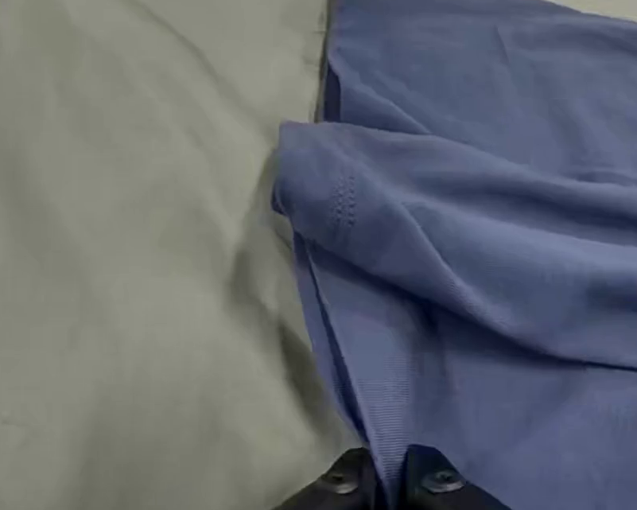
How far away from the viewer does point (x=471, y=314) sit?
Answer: approx. 146 mm
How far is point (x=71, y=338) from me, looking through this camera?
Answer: approx. 139 mm
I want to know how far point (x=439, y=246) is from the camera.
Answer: approx. 152 mm
